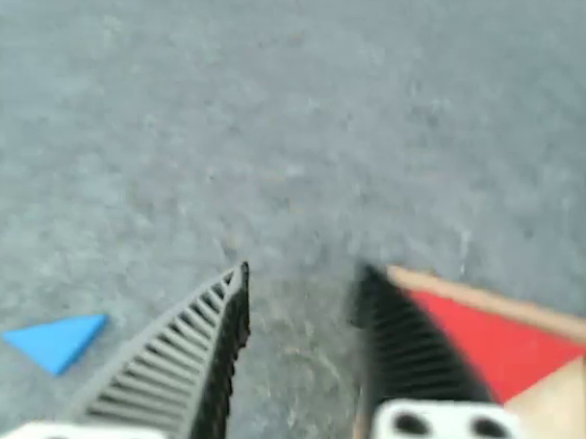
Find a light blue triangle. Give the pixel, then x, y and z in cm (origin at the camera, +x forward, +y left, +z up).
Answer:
(55, 340), at (21.4, 10.6, -5.4)

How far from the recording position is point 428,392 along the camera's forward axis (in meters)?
0.084

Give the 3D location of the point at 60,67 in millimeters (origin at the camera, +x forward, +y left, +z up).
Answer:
(290, 142, 94)

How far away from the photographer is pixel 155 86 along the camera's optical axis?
27.6cm

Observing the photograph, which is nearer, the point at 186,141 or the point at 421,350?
the point at 421,350

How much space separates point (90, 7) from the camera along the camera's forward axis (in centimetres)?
29.7

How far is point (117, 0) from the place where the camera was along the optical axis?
0.974ft

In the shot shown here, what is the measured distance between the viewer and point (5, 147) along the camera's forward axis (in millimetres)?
267

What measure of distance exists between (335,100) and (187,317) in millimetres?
168

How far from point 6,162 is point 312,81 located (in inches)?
6.85

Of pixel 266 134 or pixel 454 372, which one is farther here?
pixel 266 134

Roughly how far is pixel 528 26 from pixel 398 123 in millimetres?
117

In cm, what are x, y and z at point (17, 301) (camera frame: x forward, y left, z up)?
(22.5, 13.0, -3.8)

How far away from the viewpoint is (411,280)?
21.8 centimetres

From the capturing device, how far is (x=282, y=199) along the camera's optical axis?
0.239 metres

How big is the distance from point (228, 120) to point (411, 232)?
115 mm

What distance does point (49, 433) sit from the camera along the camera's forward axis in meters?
0.072
